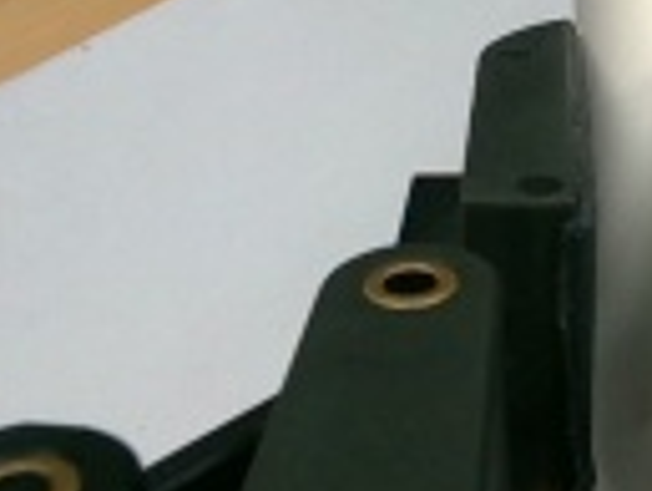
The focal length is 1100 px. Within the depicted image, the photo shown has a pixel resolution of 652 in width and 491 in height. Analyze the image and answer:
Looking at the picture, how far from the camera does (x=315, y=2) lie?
0.478 meters

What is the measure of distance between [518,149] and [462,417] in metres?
0.026

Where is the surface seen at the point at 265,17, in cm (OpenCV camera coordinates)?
(-2.4, -9.5, 47.0)

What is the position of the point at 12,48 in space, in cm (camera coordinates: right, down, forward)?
(-12.8, -8.4, 49.7)

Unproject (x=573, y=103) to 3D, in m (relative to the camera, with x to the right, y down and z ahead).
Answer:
(0.019, -0.011, 0.084)

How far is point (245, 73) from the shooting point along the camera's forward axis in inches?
17.42

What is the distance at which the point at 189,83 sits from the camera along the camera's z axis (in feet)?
1.445

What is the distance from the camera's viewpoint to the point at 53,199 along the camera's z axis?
1.300 feet

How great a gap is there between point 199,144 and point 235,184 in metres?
0.027

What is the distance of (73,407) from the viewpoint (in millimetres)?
334

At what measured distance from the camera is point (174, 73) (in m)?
0.444

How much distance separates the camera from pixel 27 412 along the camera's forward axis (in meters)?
0.335

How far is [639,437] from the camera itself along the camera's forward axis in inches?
3.54

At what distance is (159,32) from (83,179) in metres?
0.089

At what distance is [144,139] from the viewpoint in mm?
417

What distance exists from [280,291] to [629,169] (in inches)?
10.72

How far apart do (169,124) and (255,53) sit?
51mm
